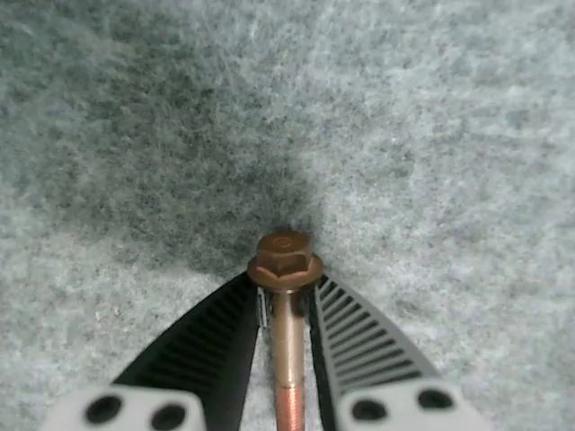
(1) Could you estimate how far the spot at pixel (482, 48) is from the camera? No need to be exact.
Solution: Estimated at 10 centimetres.
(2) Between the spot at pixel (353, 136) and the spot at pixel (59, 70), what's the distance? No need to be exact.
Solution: That's roughly 8 centimetres.
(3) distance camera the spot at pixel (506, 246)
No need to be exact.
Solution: Maybe 11 centimetres.
